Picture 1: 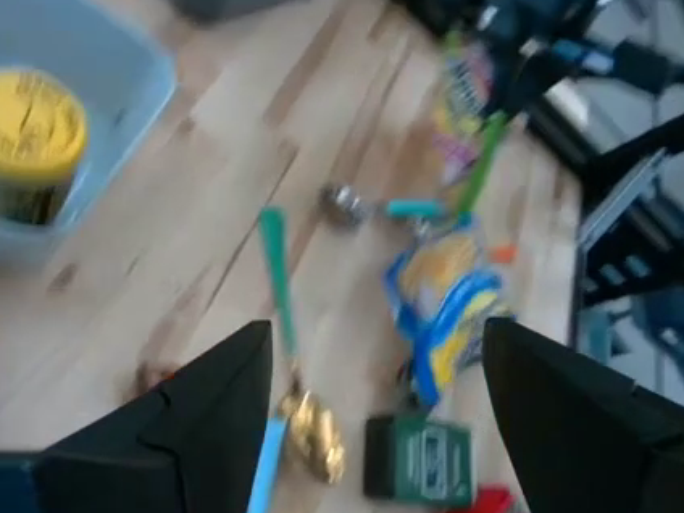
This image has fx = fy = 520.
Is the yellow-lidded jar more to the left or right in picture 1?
left
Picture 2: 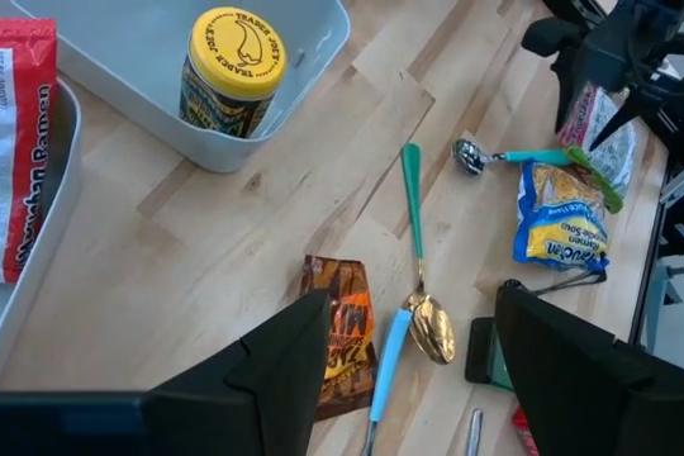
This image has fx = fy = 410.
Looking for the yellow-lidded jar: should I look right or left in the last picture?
left
